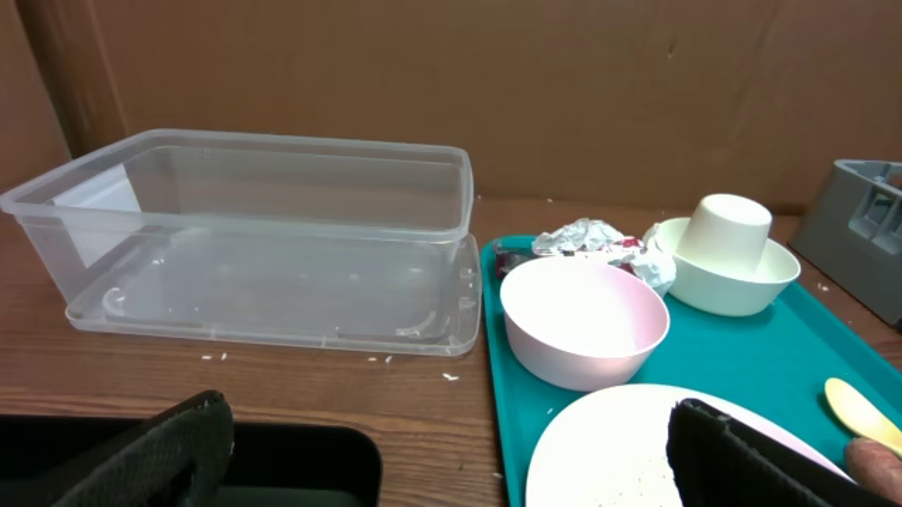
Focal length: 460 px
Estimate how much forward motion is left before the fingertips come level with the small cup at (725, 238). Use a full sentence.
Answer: The along-axis distance from the fingertips to the small cup at (725, 238) works out to 28.1 cm.
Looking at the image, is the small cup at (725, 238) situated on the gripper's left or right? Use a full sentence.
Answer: The lateral correction needed for the small cup at (725, 238) is to the right.
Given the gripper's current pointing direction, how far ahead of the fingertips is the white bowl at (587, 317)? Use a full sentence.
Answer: Along where the gripper points, the separation between its tips and the white bowl at (587, 317) is 24.3 cm.
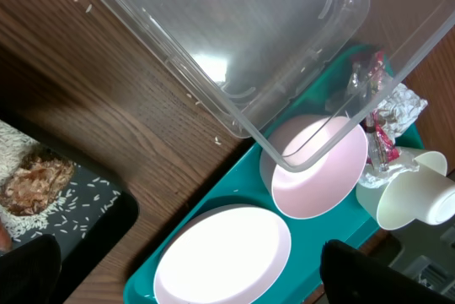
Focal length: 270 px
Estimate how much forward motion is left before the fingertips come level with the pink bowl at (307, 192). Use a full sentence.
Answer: The along-axis distance from the fingertips to the pink bowl at (307, 192) works out to 20.6 cm.
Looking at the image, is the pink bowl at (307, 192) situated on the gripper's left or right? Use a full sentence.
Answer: The lateral correction needed for the pink bowl at (307, 192) is to the right.
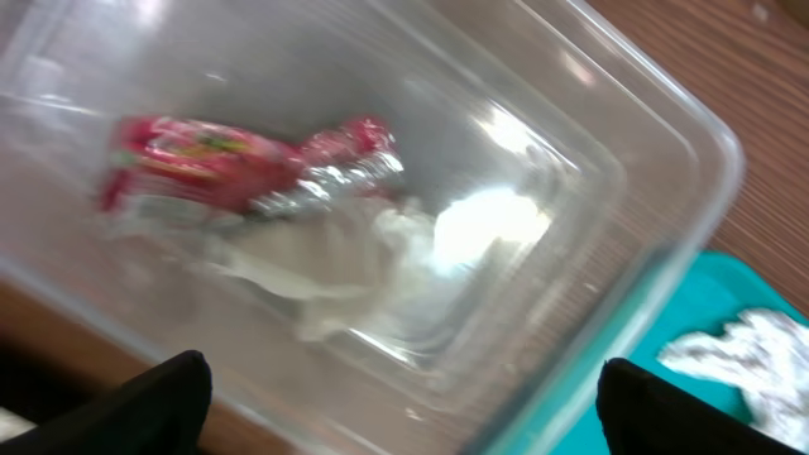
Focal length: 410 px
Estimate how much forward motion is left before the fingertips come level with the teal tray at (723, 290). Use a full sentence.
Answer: The along-axis distance from the fingertips to the teal tray works out to 14.9 cm.
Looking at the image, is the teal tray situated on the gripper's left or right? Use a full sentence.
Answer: The lateral correction needed for the teal tray is to the right.
